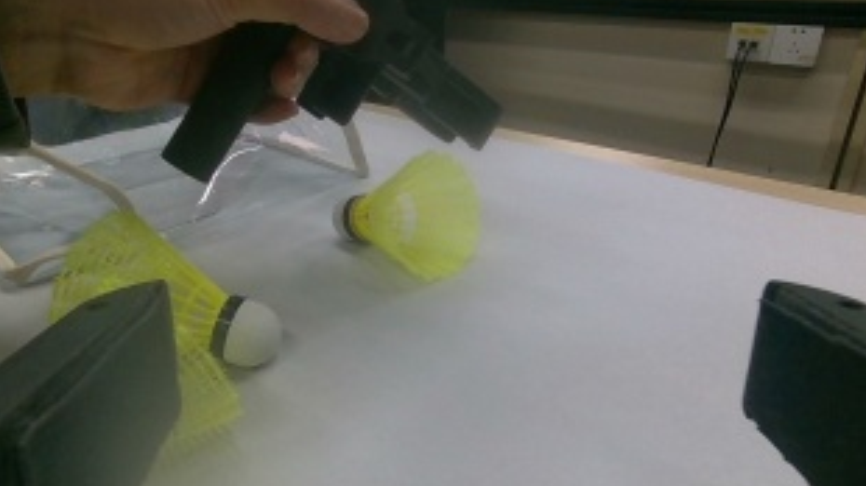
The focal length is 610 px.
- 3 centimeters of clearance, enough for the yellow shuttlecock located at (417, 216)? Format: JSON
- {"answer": false}
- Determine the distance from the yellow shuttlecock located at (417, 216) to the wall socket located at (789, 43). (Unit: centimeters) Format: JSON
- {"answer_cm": 129.0}
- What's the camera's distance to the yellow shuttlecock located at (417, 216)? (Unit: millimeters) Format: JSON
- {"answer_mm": 320}
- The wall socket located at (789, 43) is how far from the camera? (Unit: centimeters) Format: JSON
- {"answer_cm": 124.9}
